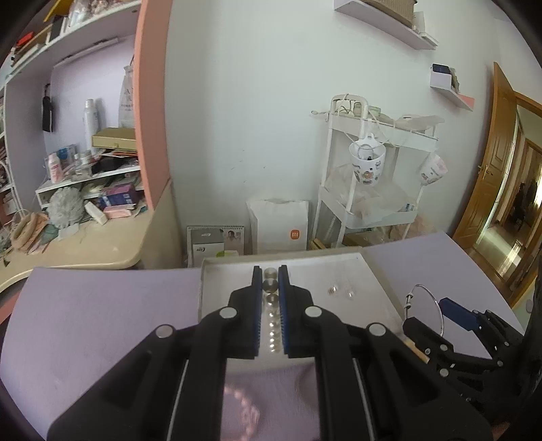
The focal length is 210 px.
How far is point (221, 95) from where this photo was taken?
1.939 feet

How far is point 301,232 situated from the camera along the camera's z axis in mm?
849

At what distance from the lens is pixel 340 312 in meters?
0.282

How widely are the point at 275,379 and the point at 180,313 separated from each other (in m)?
0.161

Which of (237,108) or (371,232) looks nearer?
(237,108)

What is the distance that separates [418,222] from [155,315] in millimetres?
1253

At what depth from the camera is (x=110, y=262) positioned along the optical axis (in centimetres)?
33.0

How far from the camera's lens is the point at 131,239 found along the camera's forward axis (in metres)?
0.397

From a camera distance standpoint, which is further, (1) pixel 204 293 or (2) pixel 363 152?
(2) pixel 363 152

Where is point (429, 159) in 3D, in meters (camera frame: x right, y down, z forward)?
(0.554, -0.217, 0.545)

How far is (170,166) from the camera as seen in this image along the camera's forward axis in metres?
0.681

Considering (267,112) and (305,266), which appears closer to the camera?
(305,266)

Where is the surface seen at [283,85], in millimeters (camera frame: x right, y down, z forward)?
(45, -471, 614)

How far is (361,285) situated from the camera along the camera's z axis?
1.074 feet

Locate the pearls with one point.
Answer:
[272, 326]

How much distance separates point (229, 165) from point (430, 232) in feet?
3.846

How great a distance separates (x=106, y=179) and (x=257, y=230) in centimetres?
58.5

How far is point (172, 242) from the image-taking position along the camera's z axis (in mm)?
703
